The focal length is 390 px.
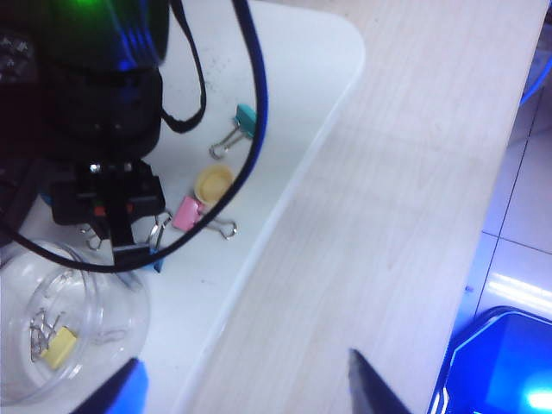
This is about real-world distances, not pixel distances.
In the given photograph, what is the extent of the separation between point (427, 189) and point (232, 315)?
201mm

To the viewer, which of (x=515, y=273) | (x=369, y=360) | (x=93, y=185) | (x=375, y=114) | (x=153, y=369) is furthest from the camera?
(x=515, y=273)

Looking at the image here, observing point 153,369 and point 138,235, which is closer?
point 153,369

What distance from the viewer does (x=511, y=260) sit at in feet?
3.336

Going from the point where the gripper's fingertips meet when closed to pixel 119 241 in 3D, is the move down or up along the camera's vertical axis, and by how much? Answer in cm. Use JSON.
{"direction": "up", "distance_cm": 2.1}

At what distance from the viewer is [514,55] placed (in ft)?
1.209

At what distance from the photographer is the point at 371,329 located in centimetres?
31.3

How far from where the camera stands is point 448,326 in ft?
0.999

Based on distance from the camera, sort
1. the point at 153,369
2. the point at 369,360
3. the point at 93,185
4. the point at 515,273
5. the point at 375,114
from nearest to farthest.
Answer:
the point at 93,185 → the point at 153,369 → the point at 369,360 → the point at 375,114 → the point at 515,273

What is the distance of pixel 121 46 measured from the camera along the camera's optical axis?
0.165 meters

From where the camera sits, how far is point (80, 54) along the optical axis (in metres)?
0.167

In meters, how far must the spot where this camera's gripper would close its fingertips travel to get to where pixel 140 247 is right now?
0.128

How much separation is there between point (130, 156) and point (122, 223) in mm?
40

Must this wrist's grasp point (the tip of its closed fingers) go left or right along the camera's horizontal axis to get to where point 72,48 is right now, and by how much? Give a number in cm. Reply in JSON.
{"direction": "left", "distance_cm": 7.9}

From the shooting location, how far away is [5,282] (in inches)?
12.76

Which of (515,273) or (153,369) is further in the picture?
(515,273)

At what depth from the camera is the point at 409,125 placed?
1.199 ft

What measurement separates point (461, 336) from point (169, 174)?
0.909 m

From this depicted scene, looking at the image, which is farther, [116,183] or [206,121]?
[206,121]

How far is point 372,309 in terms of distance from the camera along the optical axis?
318 millimetres

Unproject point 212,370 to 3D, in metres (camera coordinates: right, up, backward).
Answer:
(-0.059, -0.135, -0.326)

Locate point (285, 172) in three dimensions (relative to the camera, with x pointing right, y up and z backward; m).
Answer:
(0.002, 0.029, -0.310)

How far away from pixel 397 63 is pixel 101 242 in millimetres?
320

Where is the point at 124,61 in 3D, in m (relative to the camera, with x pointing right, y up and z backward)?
(-0.070, 0.064, -0.173)

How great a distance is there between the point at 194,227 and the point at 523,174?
3.520 feet

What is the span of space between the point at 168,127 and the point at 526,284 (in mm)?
999

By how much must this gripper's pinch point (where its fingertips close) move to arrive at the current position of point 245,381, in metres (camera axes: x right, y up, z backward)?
(-0.022, -0.102, -0.223)
